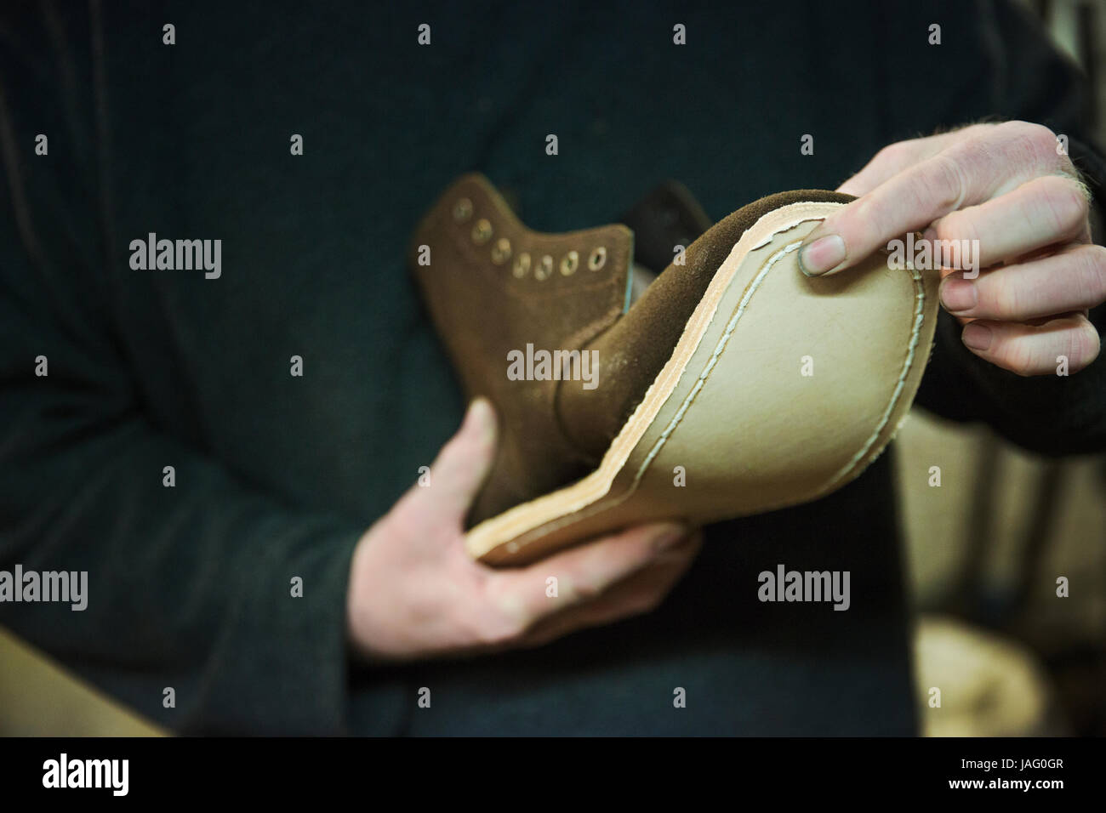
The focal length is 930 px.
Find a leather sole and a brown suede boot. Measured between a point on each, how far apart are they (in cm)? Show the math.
Leather sole: at (748, 398), depth ≈ 39.7 cm
Brown suede boot: at (667, 365), depth ≈ 39.9 cm
Gap across the image ≈ 3.7 cm
Depth gap = 39.9 - 39.7 = 0.2 cm
Distance = √(gap across the image² + depth gap²) = √(3.7² + 0.2²) = 3.7 cm
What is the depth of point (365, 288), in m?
0.593
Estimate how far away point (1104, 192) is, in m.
0.411
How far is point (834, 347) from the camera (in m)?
0.387
